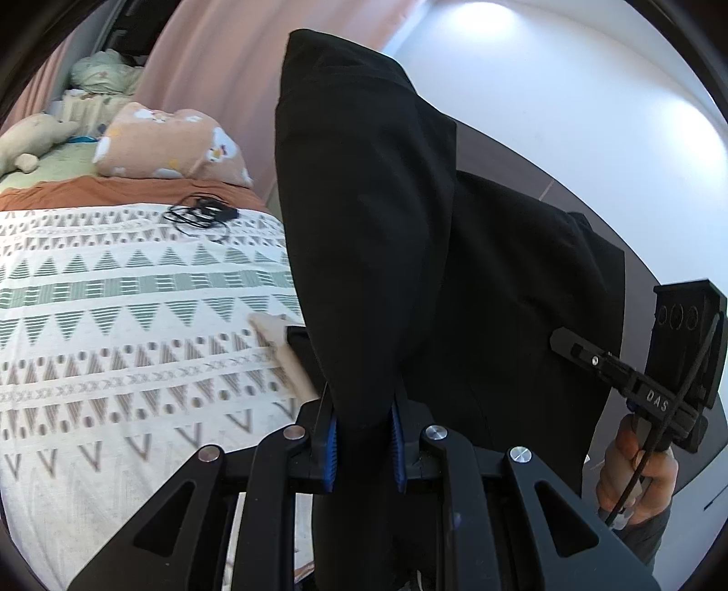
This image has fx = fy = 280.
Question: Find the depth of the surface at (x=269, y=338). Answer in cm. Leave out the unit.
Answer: 47.5

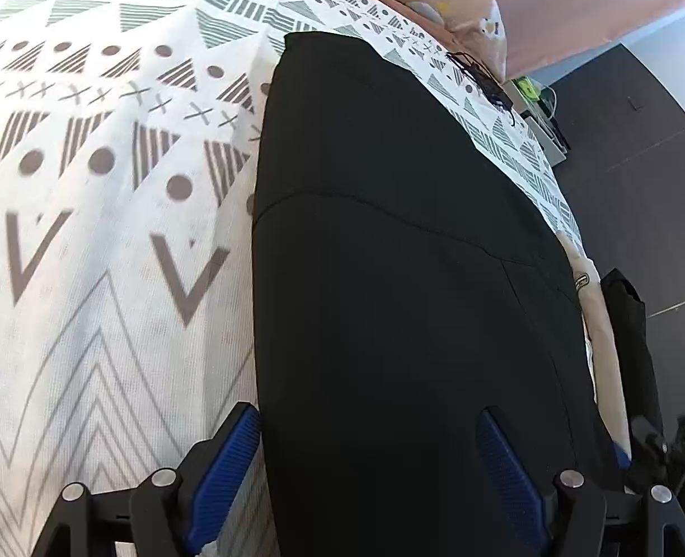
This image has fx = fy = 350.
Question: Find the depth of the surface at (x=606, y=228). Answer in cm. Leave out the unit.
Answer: 116.5

